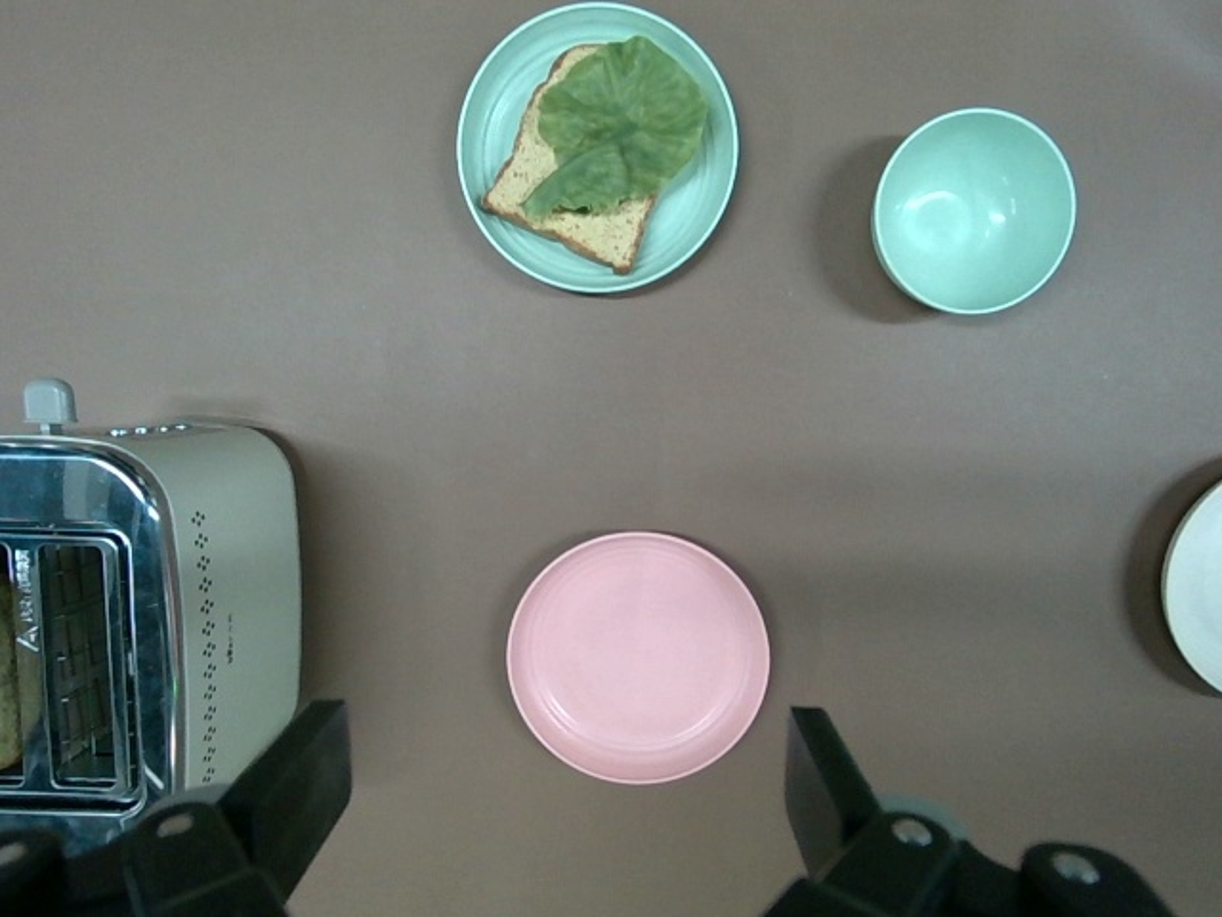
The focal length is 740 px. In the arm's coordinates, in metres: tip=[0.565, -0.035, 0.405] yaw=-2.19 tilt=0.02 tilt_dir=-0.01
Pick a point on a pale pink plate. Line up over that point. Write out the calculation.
Pale pink plate: at (638, 639)
Going straight down, the gripper lands at: (611, 511)
Error right in the image ≈ 0.018 m
Error up in the image ≈ -0.101 m
Image right, in the arm's axes = (cos(yaw), sin(yaw)) = (cos(-2.19), sin(-2.19)) = (-0.580, -0.814)
Image up, in the arm's axes = (-sin(yaw), cos(yaw)) = (0.814, -0.580)
Move = error right · image right + error up · image up = 0.018 · (-0.580, -0.814) + (-0.101) · (0.814, -0.580) = (-0.093, 0.044) m
Goal = tip + move = (0.565, -0.035) + (-0.093, 0.044) = (0.472, 0.009) m
Length of the move = √((-0.093)² + 0.044²) = 0.103 m
Lined up to begin with (within 0.02 m)? 0.103 ≥ 0.02, so no
